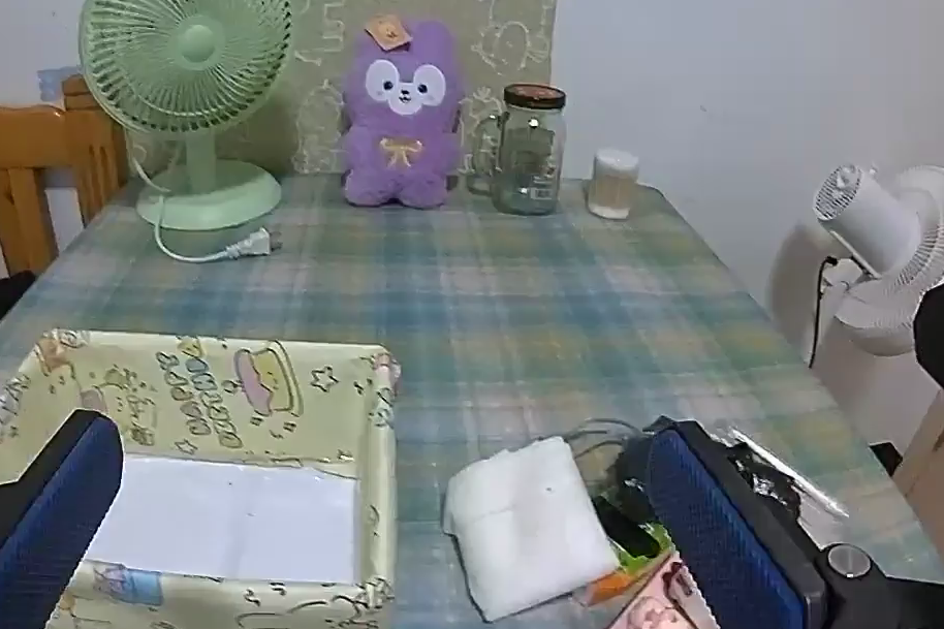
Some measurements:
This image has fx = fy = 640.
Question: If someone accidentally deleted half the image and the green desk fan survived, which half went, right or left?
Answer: right

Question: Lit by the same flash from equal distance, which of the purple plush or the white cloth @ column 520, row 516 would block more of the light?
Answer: the purple plush

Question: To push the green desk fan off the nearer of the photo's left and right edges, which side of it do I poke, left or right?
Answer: right

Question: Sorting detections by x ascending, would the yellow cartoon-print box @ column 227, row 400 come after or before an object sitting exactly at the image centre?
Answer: before

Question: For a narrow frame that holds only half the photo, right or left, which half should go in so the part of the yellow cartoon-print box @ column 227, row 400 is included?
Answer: left

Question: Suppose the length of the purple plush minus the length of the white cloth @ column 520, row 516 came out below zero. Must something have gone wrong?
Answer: yes

